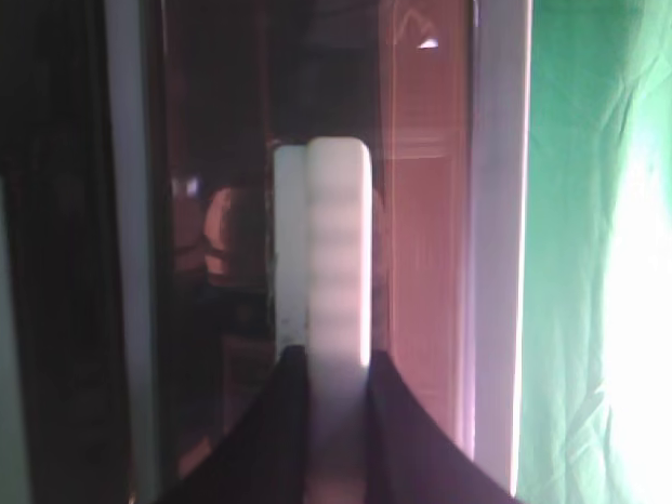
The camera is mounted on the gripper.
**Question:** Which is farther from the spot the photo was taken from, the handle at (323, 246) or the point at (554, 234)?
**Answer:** That would be the point at (554, 234).

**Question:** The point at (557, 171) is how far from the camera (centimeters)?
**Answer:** About 36.8 cm.

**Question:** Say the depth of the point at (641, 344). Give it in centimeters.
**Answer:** Roughly 39.5 cm.

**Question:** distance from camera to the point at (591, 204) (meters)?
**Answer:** I'd estimate 0.372 m.

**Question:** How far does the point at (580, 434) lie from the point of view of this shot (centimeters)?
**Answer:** That's 40.8 cm.

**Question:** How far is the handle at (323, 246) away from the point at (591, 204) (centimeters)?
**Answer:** About 32.4 cm, straight-line.

